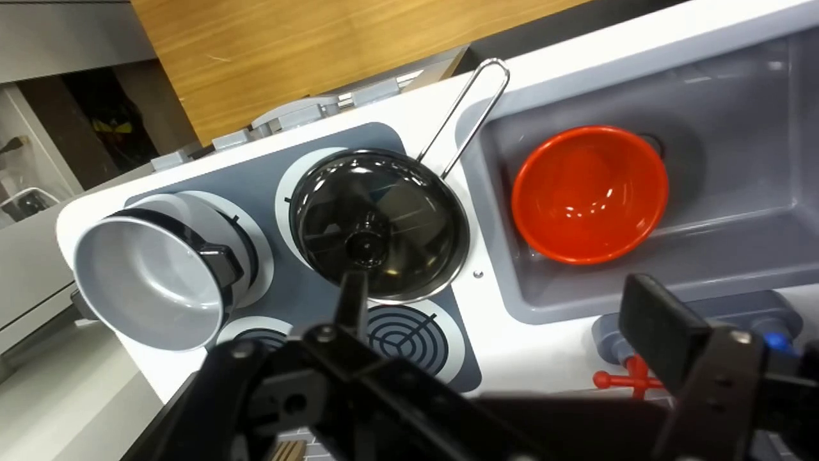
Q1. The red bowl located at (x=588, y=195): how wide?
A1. 111 millimeters

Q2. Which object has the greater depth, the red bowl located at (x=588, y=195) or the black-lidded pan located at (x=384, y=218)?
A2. The red bowl

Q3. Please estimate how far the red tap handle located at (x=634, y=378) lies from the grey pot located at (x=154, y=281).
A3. 408 millimeters

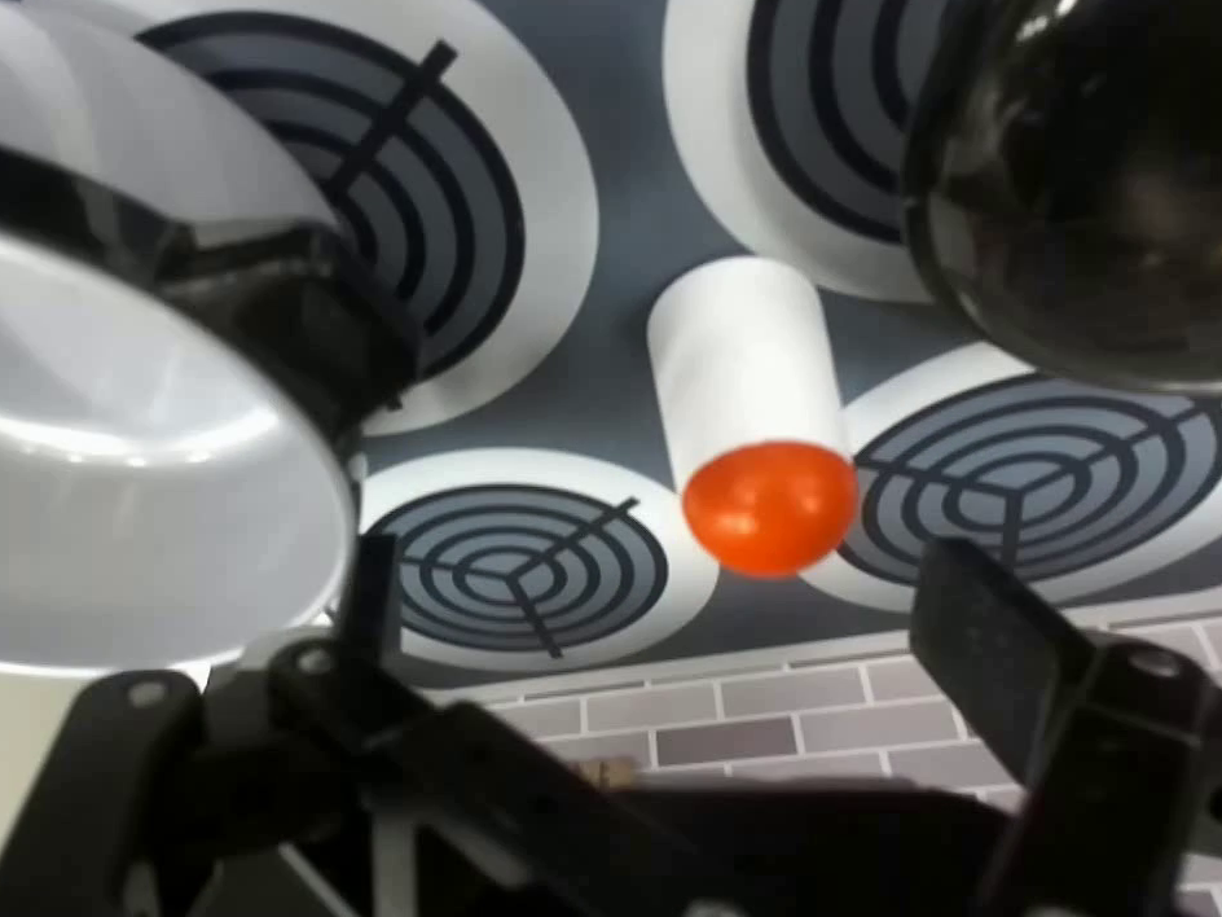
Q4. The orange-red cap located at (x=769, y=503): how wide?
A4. 29 millimeters

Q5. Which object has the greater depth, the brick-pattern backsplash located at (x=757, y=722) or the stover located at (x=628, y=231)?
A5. The brick-pattern backsplash

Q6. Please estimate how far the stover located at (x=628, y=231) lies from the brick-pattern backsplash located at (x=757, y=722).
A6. 181 millimeters

